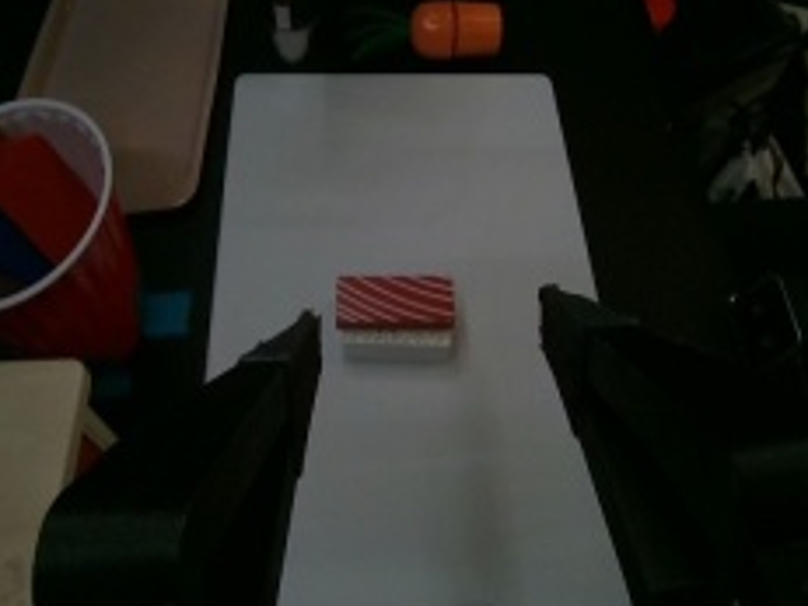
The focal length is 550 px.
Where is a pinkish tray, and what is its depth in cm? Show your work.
Position in the image: (131, 40)
Edges: (32, 58), (211, 91)
Span in pixels = sqrt((211 - 32)**2 + (91 - 58)**2) = 182 px
Real span ~ 14.7 cm
Distance from the camera = focal length * real span / span in pixels = 550 * 14.7 / 182 = 44.4 cm
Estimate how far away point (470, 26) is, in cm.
46.4
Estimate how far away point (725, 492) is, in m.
0.075
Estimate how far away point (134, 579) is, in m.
0.070
